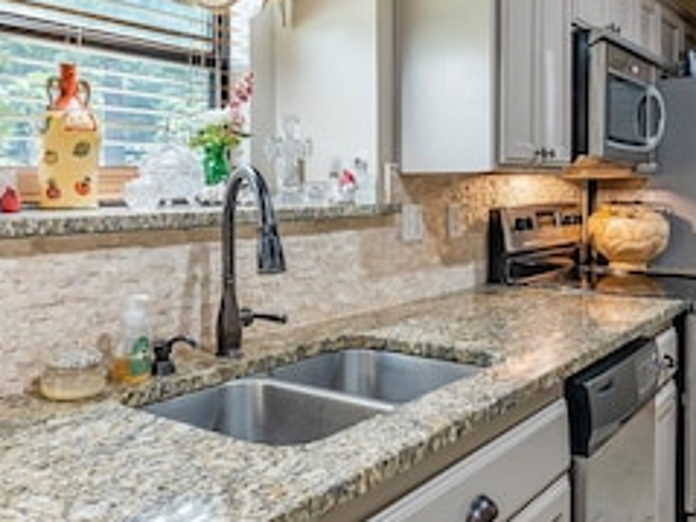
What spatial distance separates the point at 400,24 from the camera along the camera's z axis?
2347 millimetres

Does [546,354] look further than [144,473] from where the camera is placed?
Yes

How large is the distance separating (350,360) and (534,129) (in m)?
1.01

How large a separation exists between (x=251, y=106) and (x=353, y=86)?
312 millimetres

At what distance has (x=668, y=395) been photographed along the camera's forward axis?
234 centimetres

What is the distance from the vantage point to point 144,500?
95cm

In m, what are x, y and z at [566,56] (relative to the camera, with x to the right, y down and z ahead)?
(0.69, -0.67, 2.64)

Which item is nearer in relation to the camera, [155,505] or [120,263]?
[155,505]

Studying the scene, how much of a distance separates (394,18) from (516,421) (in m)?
1.31

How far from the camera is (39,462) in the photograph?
1.06 m

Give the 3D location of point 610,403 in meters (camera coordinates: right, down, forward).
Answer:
(0.55, 0.30, 1.83)

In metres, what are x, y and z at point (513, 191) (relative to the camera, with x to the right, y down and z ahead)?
(0.61, -0.28, 3.10)

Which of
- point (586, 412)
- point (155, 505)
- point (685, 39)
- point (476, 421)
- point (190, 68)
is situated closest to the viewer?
point (155, 505)

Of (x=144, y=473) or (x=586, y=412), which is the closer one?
(x=144, y=473)

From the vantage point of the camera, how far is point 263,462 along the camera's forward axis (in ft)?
3.55

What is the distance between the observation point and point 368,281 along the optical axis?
2268mm

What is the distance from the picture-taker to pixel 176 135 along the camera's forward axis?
2.10 metres

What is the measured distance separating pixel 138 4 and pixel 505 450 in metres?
1.40

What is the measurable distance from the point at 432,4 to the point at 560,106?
0.60 metres

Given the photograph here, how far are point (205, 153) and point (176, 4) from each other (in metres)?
0.47

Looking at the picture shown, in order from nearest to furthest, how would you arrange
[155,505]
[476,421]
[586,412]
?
[155,505] < [476,421] < [586,412]

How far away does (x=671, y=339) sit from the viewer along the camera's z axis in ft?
7.87

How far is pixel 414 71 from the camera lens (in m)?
2.34
